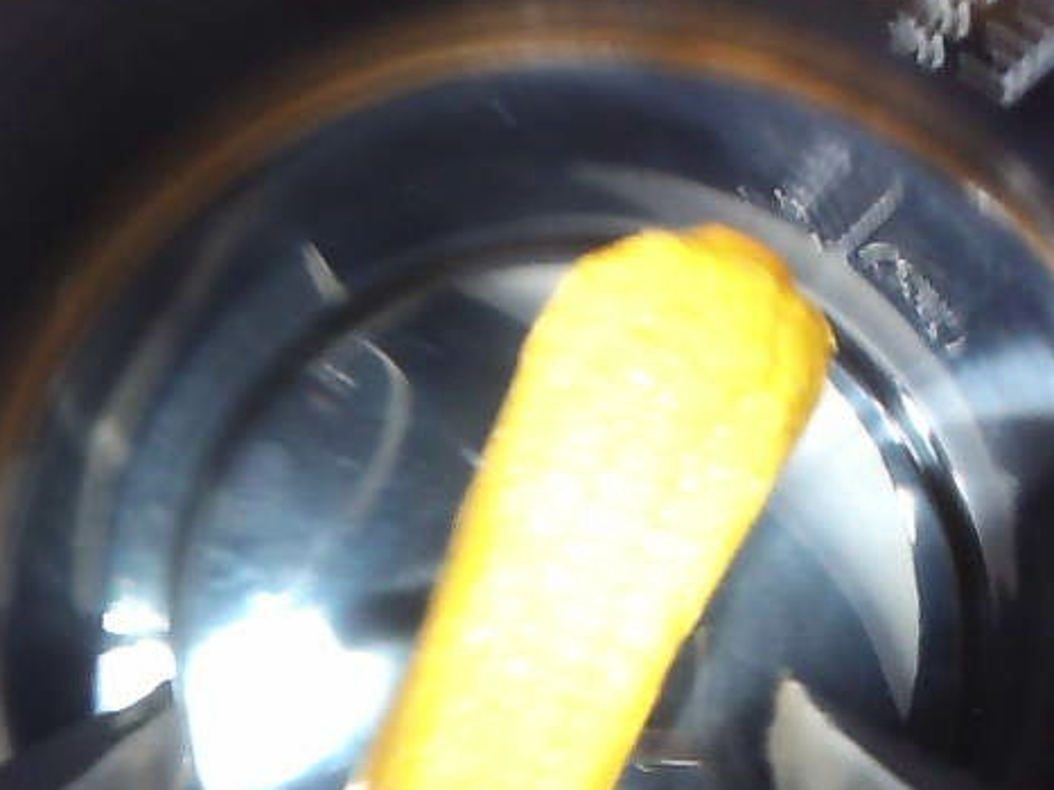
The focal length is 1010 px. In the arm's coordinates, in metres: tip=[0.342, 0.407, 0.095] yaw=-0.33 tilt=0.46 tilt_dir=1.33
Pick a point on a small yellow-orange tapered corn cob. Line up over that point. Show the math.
Small yellow-orange tapered corn cob: pixel (587, 624)
Where the gripper would land: (479, 703)
Offset right in the image ≈ 0.013 m
Offset up in the image ≈ 0.011 m
Image right, in the arm's axes = (cos(yaw), sin(yaw)) = (cos(-0.33), sin(-0.33)) = (0.946, -0.324)
Image up, in the arm's axes = (-sin(yaw), cos(yaw)) = (0.324, 0.946)
Move = offset right × image right + offset up × image up = 0.013 × (0.946, -0.324) + 0.011 × (0.324, 0.946) = (0.016, 0.006) m
New position = tip + move = (0.342, 0.407) + (0.016, 0.006) = (0.358, 0.413) m
Length of the move = √(0.016² + 0.006²) = 0.017 m
Lined up to begin with (within 0.02 m)? 0.017 < 0.02, so yes
